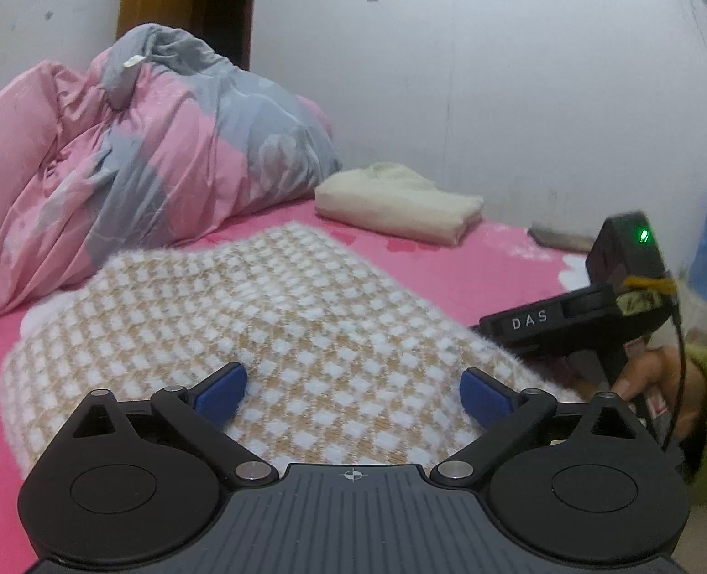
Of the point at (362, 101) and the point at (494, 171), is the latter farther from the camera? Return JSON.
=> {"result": false}
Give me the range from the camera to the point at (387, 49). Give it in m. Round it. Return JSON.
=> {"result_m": 1.3}
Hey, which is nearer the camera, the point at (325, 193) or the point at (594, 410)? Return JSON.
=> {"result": "point at (594, 410)"}
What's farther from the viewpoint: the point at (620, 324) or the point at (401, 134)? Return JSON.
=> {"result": "point at (401, 134)"}
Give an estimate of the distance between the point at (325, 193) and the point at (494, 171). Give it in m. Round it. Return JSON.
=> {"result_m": 1.0}
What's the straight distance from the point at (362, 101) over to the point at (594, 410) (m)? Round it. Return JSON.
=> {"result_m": 1.6}
